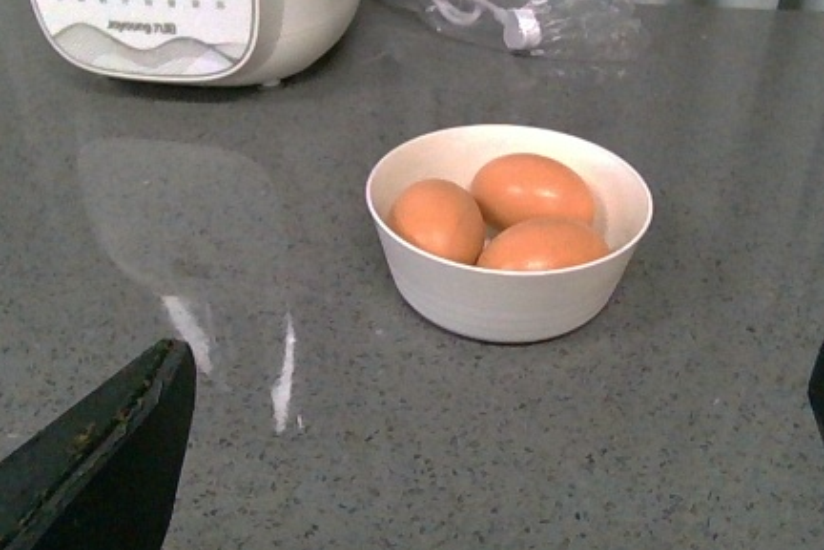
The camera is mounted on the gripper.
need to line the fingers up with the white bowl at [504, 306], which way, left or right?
Right, that's it.
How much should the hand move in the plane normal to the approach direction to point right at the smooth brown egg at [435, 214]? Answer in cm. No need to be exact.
Shift 1 cm to the left and 10 cm down.
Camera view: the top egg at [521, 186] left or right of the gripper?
The top egg at [521, 186]? right.
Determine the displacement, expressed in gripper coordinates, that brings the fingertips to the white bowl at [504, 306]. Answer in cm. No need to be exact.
Using the gripper's own axes, the move from the fingertips to the white bowl at [504, 306] is 2 cm to the right, 11 cm down and 15 cm forward.
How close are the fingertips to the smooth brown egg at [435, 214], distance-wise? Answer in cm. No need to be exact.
Roughly 21 cm.
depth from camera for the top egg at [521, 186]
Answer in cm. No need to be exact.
It's 34 cm away.
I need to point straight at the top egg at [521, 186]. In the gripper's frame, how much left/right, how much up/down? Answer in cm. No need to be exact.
The sideways and vertical offset from the gripper's axis to the top egg at [521, 186] is 3 cm to the right and 10 cm down.
